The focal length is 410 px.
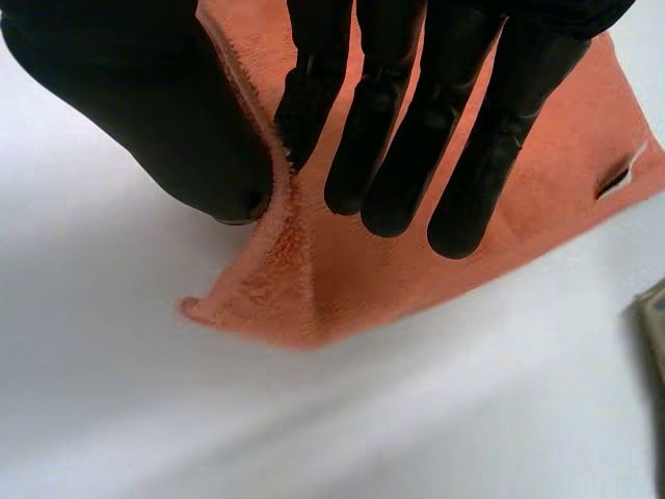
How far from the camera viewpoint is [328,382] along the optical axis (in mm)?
217

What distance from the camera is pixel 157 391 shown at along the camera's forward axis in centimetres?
19.4

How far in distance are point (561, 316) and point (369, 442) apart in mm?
151

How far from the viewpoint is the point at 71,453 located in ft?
0.609

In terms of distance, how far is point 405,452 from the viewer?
0.226 metres

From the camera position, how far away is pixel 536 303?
0.261 meters

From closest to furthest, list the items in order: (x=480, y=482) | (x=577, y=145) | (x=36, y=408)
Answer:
(x=36, y=408)
(x=480, y=482)
(x=577, y=145)

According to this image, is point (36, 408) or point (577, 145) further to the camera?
point (577, 145)

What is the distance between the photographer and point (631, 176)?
32.3 centimetres

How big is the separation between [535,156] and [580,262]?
8.1 centimetres

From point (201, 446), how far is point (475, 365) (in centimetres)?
15.5

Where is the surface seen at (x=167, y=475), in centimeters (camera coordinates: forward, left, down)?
(19.3, 7.7, 10.9)

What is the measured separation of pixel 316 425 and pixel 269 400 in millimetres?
29

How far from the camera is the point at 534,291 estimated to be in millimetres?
263

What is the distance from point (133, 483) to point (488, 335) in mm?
203

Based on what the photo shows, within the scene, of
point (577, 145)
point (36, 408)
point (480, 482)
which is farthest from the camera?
point (577, 145)

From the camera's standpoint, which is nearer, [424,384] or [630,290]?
[424,384]

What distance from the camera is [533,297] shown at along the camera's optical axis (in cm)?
26.1

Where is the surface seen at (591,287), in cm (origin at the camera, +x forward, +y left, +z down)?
(28.2, -18.3, 2.9)

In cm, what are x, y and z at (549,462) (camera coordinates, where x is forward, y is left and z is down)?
(24.9, -13.5, 13.3)

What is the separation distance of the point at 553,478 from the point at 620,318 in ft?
0.395

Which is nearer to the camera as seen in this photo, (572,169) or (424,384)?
(424,384)

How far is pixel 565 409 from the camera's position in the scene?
256mm
